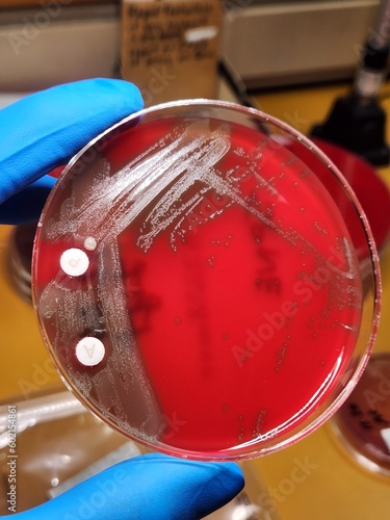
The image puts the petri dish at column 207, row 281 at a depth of 0.23 m.
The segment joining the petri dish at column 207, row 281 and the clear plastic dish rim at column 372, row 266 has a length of 0.04 m.
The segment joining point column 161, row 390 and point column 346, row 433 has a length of 0.08 m.
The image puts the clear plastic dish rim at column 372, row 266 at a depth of 0.23 m.
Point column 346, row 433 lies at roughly 0.28 m from the camera.
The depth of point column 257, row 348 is 0.23 m.
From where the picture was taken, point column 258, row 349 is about 0.23 m away.
